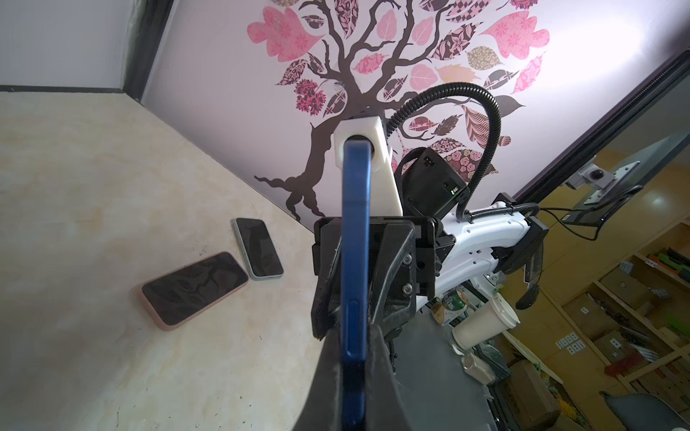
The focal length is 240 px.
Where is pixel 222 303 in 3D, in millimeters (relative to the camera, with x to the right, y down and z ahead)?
(-204, 149, 389)

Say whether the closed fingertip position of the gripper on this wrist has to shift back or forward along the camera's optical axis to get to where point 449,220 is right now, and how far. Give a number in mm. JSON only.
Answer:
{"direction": "forward", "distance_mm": 258}

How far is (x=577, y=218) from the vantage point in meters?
0.503

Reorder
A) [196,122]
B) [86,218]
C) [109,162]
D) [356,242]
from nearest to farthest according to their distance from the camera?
1. [356,242]
2. [86,218]
3. [109,162]
4. [196,122]

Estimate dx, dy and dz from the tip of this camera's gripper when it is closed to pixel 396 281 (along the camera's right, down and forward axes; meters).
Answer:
(0.034, 0.000, 0.078)

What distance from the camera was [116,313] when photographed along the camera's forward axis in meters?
0.297

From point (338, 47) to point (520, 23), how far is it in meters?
0.418

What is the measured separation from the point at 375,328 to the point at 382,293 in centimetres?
4.6

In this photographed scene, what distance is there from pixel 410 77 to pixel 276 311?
58.3 centimetres

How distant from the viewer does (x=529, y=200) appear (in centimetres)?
66.3

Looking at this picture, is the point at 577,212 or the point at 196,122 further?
the point at 196,122

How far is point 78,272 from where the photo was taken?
30.1 cm

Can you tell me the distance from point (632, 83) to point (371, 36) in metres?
0.626

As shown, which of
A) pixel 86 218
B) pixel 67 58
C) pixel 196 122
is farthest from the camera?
pixel 196 122

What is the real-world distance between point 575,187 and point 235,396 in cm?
85.6

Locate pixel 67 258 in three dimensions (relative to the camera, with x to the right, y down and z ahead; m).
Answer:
(-0.356, 0.063, 0.304)

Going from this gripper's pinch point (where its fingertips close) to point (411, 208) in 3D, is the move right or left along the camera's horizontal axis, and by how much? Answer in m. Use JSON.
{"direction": "right", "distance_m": 0.065}

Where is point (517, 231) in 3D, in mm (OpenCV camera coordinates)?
(266, 40, 381)

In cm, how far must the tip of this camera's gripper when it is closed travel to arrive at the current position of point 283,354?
36.4

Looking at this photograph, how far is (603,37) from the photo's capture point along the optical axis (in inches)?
21.36

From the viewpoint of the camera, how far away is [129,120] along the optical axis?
0.548m

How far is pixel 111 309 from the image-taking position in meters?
0.296

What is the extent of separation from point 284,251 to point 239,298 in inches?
6.49

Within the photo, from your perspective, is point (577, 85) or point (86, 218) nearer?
point (86, 218)

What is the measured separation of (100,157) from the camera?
434 mm

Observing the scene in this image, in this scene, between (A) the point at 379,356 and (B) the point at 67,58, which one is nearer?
(A) the point at 379,356

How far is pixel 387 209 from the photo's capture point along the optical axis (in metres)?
0.199
